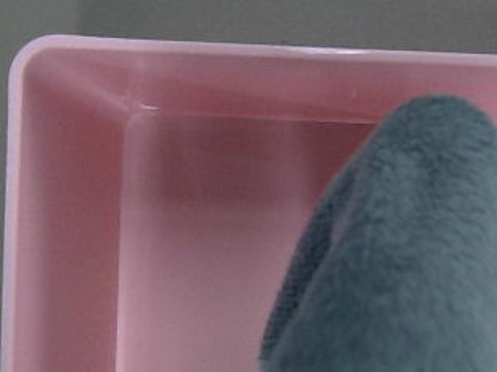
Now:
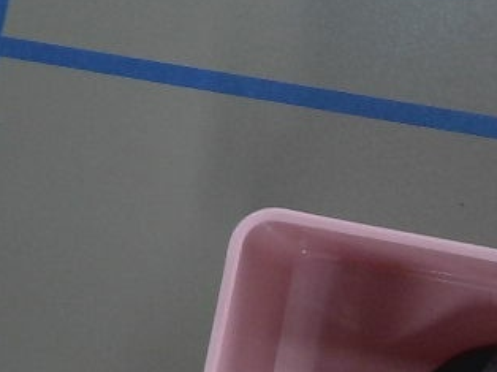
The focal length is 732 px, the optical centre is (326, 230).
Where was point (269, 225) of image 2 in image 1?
[52, 58]
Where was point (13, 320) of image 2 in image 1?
out of view
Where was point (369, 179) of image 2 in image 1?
[189, 30]
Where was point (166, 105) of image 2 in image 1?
out of view
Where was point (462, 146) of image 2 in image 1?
out of view
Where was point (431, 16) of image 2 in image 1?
out of view
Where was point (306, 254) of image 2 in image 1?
[135, 113]
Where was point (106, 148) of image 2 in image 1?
out of view
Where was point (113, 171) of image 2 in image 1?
out of view
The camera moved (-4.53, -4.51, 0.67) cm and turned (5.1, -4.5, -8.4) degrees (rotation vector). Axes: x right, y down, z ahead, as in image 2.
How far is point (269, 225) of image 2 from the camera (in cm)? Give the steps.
In image 1: (52, 58)
Lens distortion: small
With the camera's turn undone = (52, 58) rotated by (-5.1, 4.5, 8.4) degrees = (142, 96)
Disparity in y = 96 - 225 = -129 px
Pixels from centre = 96 - 230 = -134 px
Depth = (focal length * move down - pixels from centre * move ahead) / disparity = (732 * (-4.51) - (-134) * 0.67) / (-129) = (-3301.32 - (-89.78)) / (-129) = -3211.54 / (-129) = 24.9 cm
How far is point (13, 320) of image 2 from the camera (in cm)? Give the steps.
In image 1: out of view, so can't triangulate
Depth by eye: about 35.7 cm
